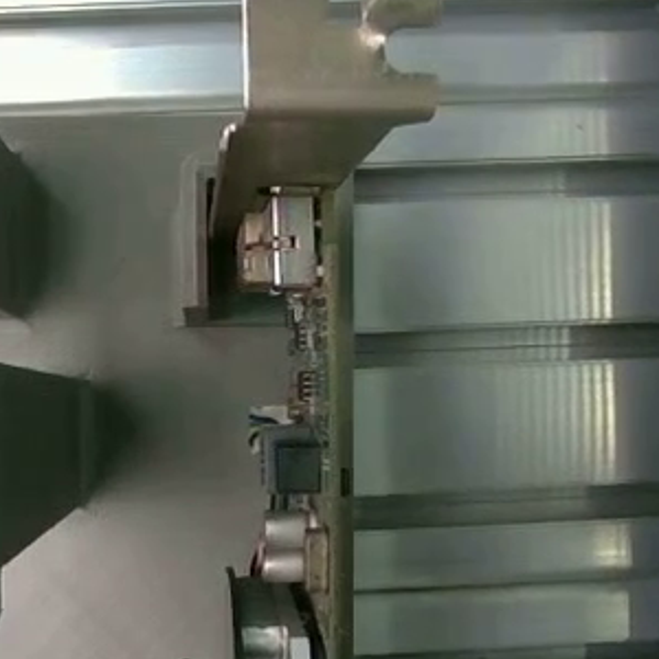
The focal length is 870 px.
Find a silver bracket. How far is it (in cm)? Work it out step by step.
Position in the image: (326, 93)
Edge pixels: (247, 109), (434, 113)
Size in pixels = √((434 − 247)² + (113 − 109)²) = 187 px
True size ≈ 1.9 cm
Depth = focal length × true size ÷ size in pixels = 870 × 1.9 ÷ 187 = 8.8 cm
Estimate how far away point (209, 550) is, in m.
0.207
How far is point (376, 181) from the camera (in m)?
0.207
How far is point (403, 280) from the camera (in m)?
0.208
